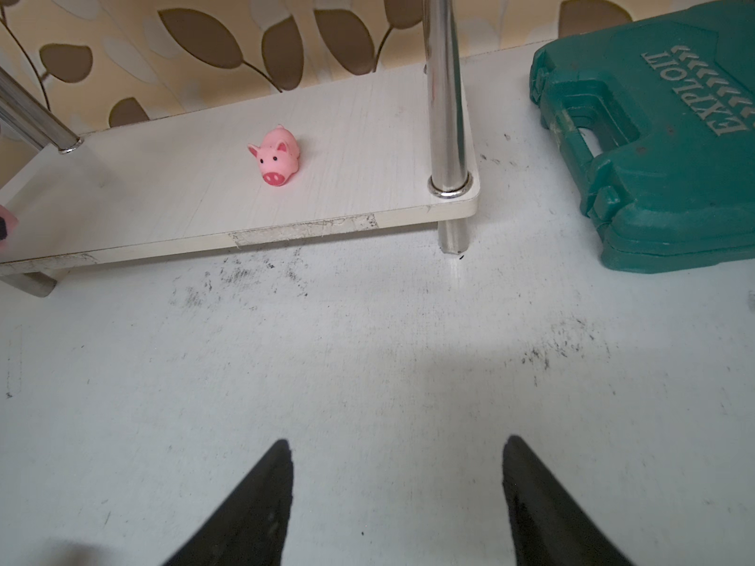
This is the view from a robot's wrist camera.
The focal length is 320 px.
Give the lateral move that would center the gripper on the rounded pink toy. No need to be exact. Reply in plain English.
It's 10 cm to the left.
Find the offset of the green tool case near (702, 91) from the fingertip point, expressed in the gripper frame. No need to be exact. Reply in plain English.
23 cm to the right, 10 cm up and 20 cm forward, relative to the hand.
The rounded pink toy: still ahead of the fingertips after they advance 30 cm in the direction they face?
no
